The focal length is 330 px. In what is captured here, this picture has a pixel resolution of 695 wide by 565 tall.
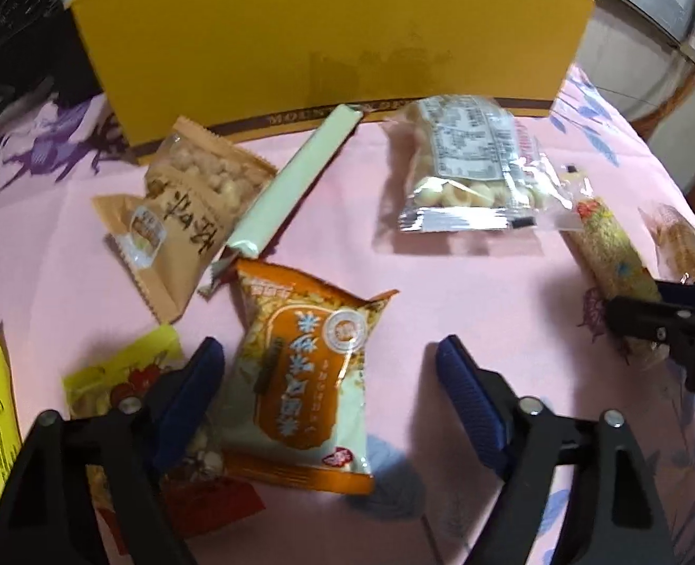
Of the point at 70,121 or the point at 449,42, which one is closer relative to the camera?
the point at 449,42

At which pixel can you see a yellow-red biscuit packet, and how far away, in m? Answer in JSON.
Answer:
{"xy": [129, 383], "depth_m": 0.091}

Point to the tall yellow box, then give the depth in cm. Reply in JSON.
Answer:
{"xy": [329, 29], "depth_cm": 12.5}

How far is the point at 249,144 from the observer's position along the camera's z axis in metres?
0.175

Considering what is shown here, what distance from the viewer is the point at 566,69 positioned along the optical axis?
169mm

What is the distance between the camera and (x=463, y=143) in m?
0.128

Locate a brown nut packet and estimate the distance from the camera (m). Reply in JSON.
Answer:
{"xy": [185, 207], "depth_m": 0.116}

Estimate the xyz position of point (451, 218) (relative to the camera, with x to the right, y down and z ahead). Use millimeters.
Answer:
(42, -25, 124)

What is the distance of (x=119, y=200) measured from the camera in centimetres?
11.2

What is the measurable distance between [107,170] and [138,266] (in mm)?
116

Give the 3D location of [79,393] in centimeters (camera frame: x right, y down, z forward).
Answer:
(-10.2, 4.6, 8.8)

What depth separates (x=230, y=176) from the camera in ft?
0.468

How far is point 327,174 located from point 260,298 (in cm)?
8.9

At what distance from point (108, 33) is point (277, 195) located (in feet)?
0.404

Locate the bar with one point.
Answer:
(615, 250)

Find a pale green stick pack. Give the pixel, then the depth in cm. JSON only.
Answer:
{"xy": [296, 183], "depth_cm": 13.0}

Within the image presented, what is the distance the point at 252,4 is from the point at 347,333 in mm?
149

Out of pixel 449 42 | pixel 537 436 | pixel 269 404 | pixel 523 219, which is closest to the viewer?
pixel 537 436

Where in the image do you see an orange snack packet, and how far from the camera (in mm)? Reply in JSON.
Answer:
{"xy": [307, 377], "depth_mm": 101}

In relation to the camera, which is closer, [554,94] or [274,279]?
[274,279]

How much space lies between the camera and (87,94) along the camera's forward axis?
0.218 m

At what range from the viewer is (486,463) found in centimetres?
7.2

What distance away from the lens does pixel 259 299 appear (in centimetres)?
10.5
